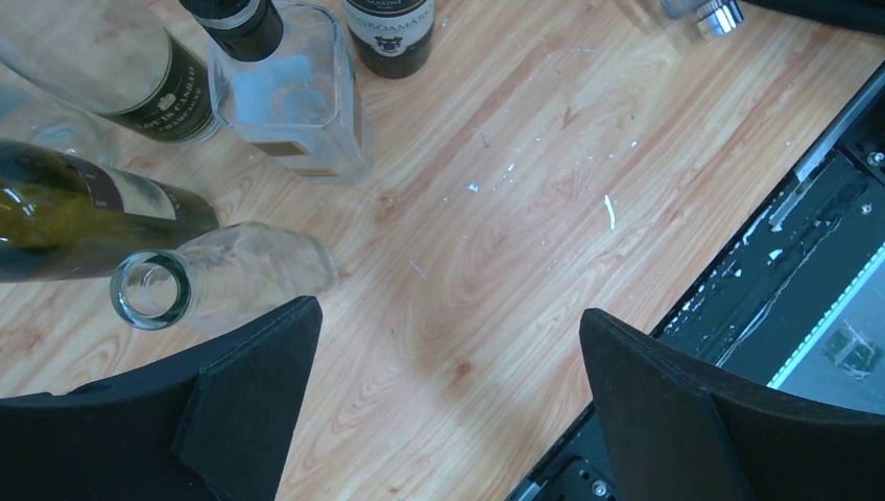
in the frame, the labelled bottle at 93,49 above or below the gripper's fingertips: above
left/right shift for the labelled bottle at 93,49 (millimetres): left: 211
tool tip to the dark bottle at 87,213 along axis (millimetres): 87
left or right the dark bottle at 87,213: left
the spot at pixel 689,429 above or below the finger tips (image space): below
